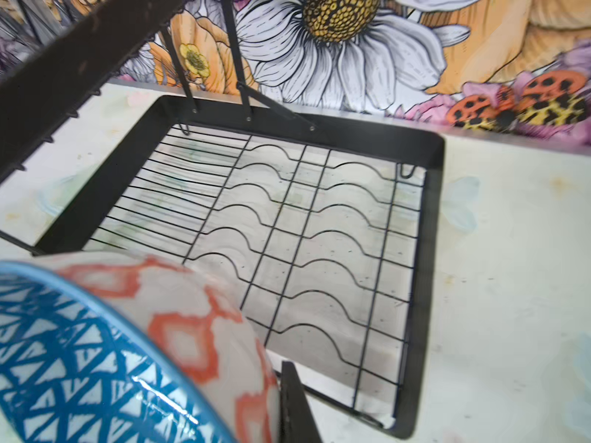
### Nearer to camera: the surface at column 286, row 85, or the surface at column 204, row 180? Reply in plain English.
The surface at column 204, row 180 is nearer the lens.

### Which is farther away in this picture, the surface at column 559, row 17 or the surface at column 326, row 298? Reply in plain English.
My answer is the surface at column 559, row 17.

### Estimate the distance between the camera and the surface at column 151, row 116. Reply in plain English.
Around 37.2 cm.

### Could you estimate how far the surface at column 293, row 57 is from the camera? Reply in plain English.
Roughly 42.2 cm from the viewpoint.

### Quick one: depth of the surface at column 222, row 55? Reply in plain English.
About 46.1 cm from the camera.

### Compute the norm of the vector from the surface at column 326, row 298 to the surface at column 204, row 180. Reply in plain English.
Around 23.9 cm.

